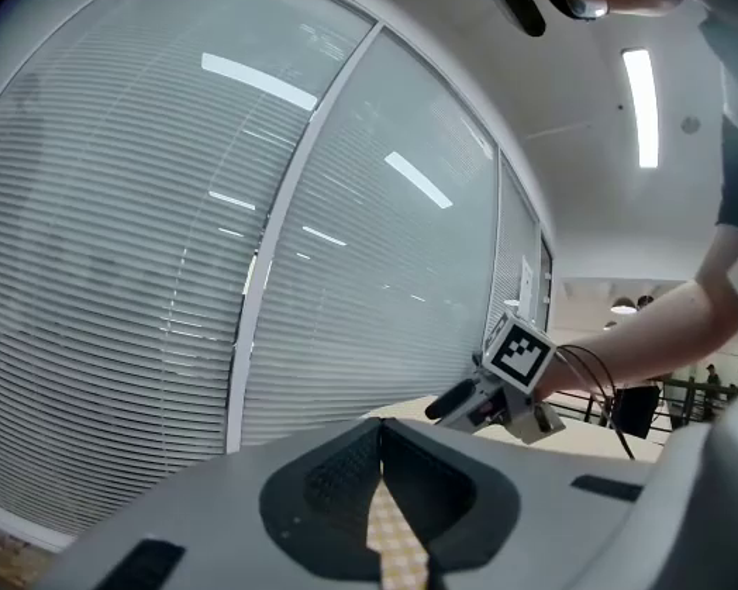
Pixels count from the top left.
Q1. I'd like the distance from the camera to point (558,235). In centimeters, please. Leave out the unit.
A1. 236.4

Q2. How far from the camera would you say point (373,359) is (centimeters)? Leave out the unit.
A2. 64.4

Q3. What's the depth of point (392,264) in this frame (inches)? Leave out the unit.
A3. 27.1

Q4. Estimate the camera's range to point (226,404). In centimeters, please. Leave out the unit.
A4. 39.7

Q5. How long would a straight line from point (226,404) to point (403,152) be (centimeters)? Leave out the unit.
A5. 95.9

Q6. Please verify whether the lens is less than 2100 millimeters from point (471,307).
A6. Yes

